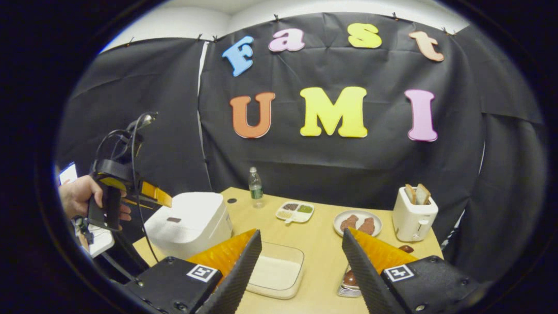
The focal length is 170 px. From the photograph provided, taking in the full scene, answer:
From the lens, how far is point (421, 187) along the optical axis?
470 mm

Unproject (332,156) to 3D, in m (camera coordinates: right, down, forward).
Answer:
(0.292, -0.005, 0.870)

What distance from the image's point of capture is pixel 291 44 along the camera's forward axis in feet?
2.70

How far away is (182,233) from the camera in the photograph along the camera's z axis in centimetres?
34.0

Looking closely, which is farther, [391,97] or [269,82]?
[269,82]

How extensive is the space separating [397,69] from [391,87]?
0.14 metres

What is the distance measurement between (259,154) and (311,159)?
33.4cm

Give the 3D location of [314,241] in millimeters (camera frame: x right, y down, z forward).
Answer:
(127, 359, 537)

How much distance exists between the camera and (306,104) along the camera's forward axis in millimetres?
886

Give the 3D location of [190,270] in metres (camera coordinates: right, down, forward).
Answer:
(-0.052, 0.068, 0.060)

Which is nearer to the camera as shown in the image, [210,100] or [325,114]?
[325,114]

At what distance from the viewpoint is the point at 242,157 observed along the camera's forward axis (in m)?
1.10

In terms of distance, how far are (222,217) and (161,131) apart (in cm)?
90.4

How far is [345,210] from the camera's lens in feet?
2.23

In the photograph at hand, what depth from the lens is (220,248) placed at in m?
0.10

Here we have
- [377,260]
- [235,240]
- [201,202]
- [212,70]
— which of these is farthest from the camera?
[212,70]

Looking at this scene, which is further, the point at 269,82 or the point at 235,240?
the point at 269,82

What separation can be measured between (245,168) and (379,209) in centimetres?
89.4

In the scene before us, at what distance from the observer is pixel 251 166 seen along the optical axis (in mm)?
1090

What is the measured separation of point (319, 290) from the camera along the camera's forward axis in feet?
1.00

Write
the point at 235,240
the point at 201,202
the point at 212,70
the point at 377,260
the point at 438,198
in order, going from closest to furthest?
the point at 377,260 < the point at 235,240 < the point at 201,202 < the point at 438,198 < the point at 212,70

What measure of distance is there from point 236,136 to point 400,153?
3.315 feet

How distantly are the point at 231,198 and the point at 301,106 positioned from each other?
2.425 ft
